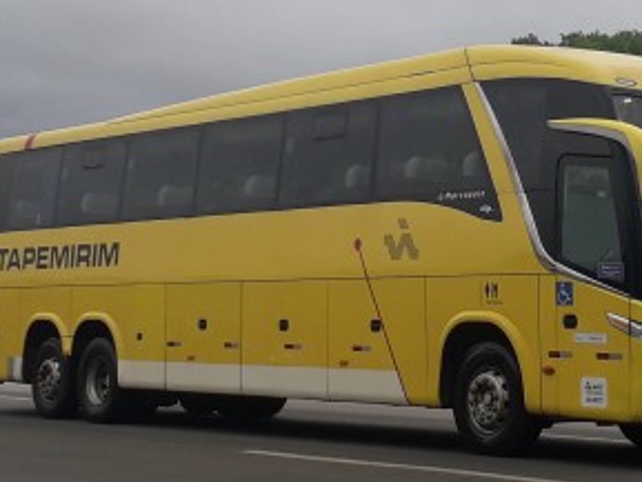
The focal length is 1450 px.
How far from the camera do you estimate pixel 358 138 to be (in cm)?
1424

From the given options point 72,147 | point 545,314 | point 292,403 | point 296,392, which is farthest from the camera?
point 292,403

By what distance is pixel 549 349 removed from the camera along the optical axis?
12.1m

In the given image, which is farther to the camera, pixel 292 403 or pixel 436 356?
pixel 292 403

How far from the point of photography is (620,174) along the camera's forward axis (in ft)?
37.8

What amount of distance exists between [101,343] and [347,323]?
488 centimetres

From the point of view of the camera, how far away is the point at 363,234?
14.1 m

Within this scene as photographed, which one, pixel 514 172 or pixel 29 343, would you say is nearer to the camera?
pixel 514 172

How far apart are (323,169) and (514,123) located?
278cm

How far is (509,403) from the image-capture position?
41.3ft

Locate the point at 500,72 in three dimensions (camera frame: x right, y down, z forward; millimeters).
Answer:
(1602, -1502, 12765)

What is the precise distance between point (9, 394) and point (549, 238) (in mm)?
14967

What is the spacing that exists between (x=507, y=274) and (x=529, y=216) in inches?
22.2

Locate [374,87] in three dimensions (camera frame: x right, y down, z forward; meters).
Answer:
(0.52, -1.51, 14.21)

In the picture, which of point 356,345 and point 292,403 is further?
point 292,403

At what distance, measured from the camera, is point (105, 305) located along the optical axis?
1792 centimetres

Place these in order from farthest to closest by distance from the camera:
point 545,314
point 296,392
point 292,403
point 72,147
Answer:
point 292,403
point 72,147
point 296,392
point 545,314

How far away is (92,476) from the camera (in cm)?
1206

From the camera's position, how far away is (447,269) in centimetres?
1311

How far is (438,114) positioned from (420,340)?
2099 mm

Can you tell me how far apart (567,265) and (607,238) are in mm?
442

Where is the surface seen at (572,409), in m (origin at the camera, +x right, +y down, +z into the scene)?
(2.05, 1.38, 11.81)

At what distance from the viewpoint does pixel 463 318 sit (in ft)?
42.3
